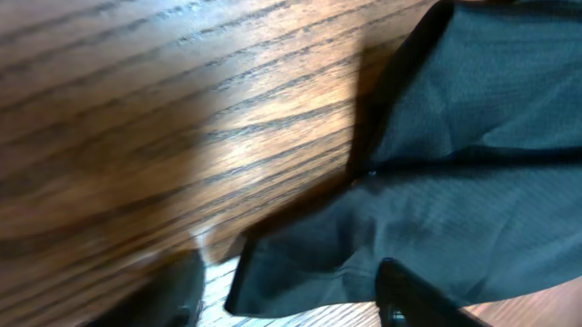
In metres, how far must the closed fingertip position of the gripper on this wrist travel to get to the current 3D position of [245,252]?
0.016

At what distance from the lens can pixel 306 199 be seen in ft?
0.354

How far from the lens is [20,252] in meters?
0.074

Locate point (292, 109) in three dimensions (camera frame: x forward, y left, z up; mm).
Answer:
(97, 0, 18)

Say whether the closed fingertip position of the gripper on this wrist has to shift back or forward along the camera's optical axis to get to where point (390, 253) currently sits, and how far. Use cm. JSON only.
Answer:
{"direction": "forward", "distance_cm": 1.8}

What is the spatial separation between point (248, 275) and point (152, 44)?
7.5cm

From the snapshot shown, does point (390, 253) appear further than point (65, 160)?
Yes

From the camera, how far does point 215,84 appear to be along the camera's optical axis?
84 mm

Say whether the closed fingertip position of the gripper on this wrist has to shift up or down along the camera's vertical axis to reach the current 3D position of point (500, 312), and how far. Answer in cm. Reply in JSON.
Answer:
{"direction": "down", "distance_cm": 7.2}

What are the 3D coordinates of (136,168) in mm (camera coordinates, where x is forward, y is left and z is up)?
(81, 43, -1)

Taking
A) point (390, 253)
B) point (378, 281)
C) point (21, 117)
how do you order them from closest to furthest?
point (21, 117) < point (378, 281) < point (390, 253)

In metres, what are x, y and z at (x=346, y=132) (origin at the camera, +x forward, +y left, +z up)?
(0.108, -0.020, 0.012)

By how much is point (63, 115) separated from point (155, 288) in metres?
0.047

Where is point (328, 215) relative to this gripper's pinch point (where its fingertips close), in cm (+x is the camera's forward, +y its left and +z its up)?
(0.7, -1.4, 1.6)

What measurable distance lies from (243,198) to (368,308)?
8.9 cm

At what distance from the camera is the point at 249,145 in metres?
0.093

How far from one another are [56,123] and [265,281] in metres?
0.074

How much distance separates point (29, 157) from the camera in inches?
2.75

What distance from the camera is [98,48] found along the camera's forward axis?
2.77 inches

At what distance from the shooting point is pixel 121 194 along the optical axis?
81 millimetres

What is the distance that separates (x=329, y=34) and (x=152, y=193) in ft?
0.241

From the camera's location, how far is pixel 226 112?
8.8 cm

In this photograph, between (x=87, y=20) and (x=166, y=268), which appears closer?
(x=87, y=20)

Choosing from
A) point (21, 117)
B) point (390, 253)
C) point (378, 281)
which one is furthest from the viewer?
point (390, 253)

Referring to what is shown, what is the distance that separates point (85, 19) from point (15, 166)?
0.039m

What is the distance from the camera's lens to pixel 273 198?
0.102 metres
